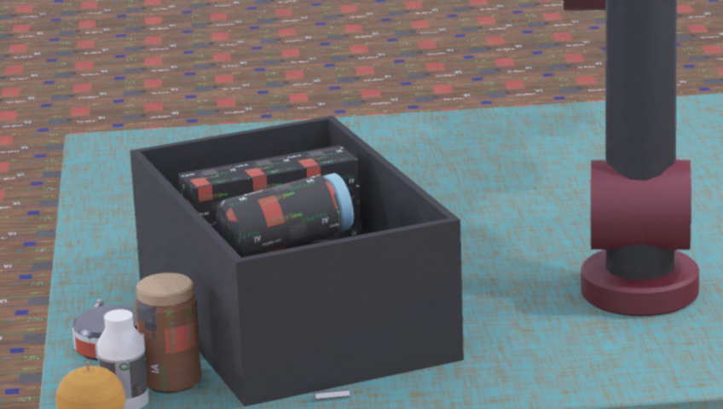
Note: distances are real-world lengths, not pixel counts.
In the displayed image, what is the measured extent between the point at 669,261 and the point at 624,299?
2.96 inches

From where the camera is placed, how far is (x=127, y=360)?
2.587m

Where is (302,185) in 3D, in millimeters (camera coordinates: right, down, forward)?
(-66, -21, 2700)

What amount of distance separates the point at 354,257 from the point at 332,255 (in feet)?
0.087

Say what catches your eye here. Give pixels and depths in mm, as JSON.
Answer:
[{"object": "bottle", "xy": [124, 356], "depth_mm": 2585}]

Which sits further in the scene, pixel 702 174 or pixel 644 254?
pixel 702 174

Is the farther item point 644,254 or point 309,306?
point 644,254

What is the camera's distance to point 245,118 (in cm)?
539.8

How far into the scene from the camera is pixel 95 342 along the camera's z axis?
2717 millimetres

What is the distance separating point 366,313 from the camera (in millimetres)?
2628

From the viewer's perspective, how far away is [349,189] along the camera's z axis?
283.1cm

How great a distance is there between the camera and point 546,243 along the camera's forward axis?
300.0 centimetres

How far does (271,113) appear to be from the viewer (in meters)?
5.418

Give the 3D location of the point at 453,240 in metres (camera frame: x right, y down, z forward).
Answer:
(0.100, 0.040, 2.639)

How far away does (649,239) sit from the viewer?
9.093ft

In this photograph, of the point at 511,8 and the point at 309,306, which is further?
the point at 511,8

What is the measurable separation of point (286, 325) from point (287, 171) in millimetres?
260

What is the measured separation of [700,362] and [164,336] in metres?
0.592
